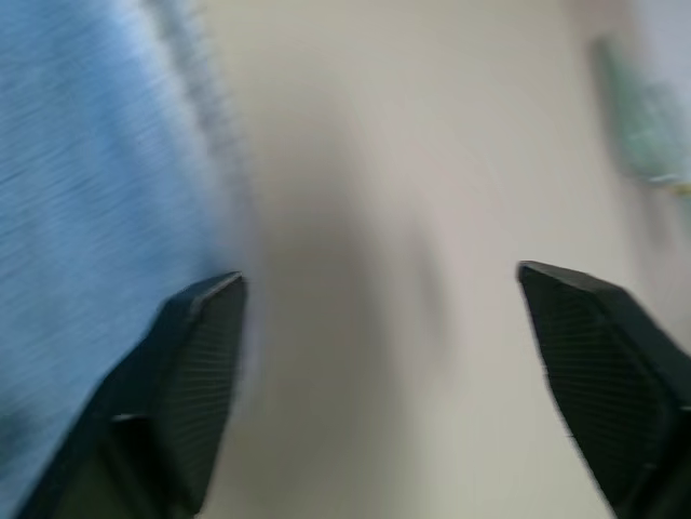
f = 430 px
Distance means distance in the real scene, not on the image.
Give an estimate of the distance between the spot at (x=594, y=475) and the spot at (x=173, y=342). Answer in a sentence.
From the spot at (x=594, y=475) to the spot at (x=173, y=342) it is 7.3 cm.
From the spot at (x=542, y=318), how far is the spot at (x=597, y=318)? Reply in plain English.
Straight-line distance, the spot at (x=542, y=318) to the spot at (x=597, y=318): 2.1 cm.
So how far away from us is the spot at (x=542, y=318) in this picture? Answer in a sentence.
From the lens, the spot at (x=542, y=318) is about 9.0 cm away.
How much more distant than the spot at (x=597, y=318) is the spot at (x=49, y=97)? Answer in a sentence.
The offset in depth of the spot at (x=49, y=97) relative to the spot at (x=597, y=318) is 2.0 cm.
please estimate depth for the spot at (x=173, y=342)
Answer in a sentence.
Along the camera's viewing axis, the spot at (x=173, y=342) is 6.5 cm out.
